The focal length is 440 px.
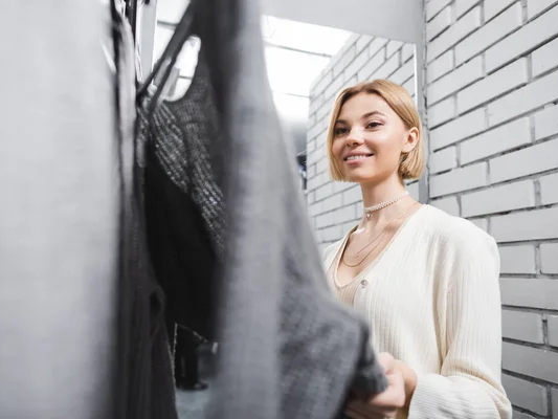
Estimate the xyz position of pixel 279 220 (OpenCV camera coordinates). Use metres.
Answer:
(0.00, 0.01, 0.23)

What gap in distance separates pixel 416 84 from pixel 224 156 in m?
1.49

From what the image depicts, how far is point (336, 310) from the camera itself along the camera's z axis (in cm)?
25

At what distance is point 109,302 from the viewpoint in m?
0.32

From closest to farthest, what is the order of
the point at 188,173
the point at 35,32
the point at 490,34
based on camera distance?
the point at 35,32 → the point at 188,173 → the point at 490,34

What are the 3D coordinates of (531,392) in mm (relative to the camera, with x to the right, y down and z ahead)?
(629, 456, 1093)

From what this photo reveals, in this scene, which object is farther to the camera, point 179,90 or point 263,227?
point 179,90

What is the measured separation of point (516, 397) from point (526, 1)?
3.45 feet

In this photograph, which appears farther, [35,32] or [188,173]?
[188,173]

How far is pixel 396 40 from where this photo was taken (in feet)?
5.37

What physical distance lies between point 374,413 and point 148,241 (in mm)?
251

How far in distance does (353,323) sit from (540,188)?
105cm

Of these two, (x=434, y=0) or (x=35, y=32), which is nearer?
(x=35, y=32)

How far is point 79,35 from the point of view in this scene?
11.4 inches

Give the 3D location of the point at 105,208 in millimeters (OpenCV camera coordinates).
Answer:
(-124, 0, 313)

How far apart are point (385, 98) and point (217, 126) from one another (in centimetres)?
84

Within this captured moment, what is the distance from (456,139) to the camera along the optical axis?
1.42m

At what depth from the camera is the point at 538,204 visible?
111cm

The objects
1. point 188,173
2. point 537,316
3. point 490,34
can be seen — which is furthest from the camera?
point 490,34

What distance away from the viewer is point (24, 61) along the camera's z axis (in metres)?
0.26

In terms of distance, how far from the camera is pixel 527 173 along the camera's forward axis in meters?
1.14

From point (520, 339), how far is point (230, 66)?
1.20m

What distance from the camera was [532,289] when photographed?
1112 millimetres
